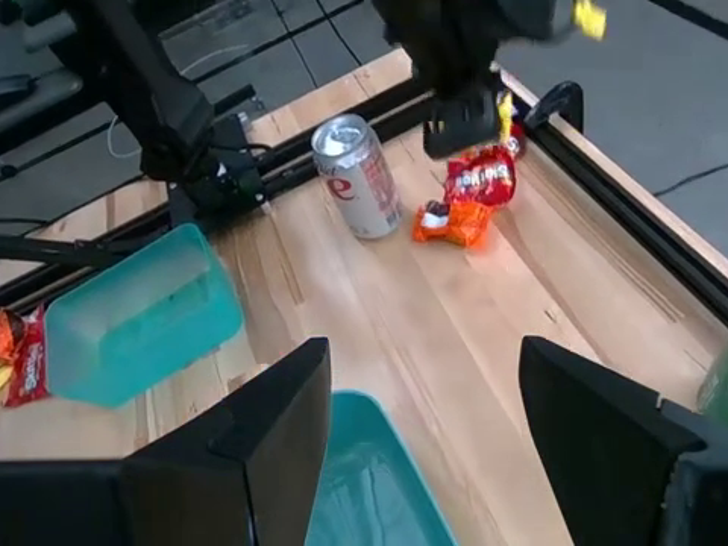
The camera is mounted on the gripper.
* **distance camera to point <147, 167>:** 57cm
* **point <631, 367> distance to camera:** 38cm
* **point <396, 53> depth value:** 73cm
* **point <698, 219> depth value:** 137cm
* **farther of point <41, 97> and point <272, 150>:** point <41, 97>
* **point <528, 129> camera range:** 55cm
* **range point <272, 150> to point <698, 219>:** 130cm
